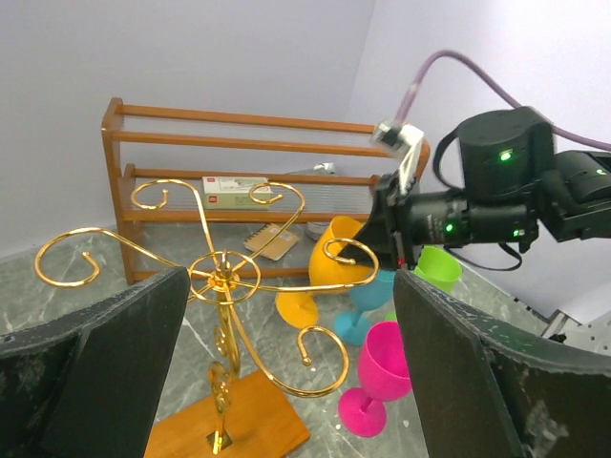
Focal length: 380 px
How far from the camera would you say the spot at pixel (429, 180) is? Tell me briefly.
Depth: 0.942 m.
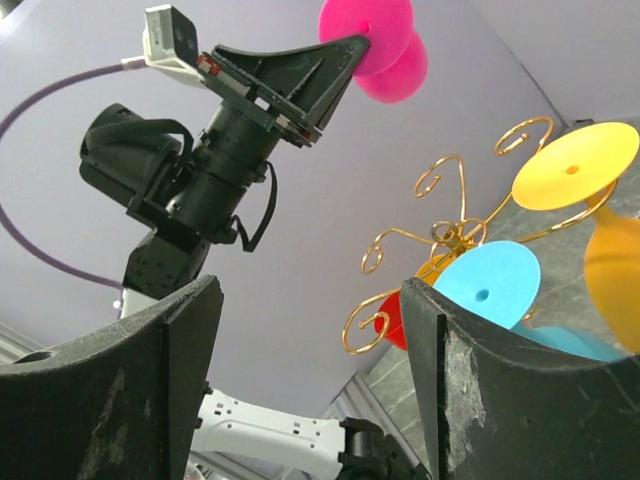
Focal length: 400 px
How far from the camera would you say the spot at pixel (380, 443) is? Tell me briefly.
Depth: 0.536 m.
